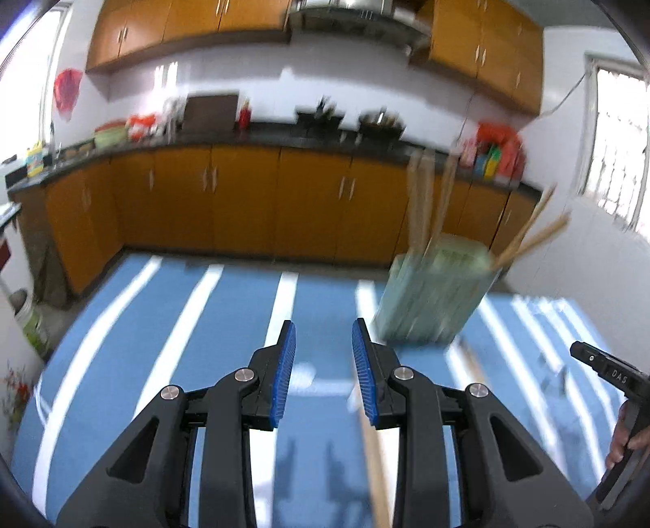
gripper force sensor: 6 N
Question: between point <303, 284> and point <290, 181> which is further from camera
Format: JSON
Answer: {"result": "point <290, 181>"}

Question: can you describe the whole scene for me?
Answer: it's a kitchen with brown wooden cabinets, a dark countertop and bright windows on both sides. in the foreground a black gripper with blue pads hovers over a blue and white striped surface, where a pale green container holds some wooden sticks. a hand and another black device can be seen at the right edge.

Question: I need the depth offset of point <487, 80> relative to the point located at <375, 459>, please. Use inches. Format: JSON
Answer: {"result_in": 36.1}

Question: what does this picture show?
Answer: a two-fingered black gripper is over a blue and white striped surface in a kitchen, with a pale green holder of wooden sticks in front of it.

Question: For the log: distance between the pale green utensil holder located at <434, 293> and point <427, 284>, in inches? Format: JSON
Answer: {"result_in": 0.8}

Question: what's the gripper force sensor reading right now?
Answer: it's reading 6 N.

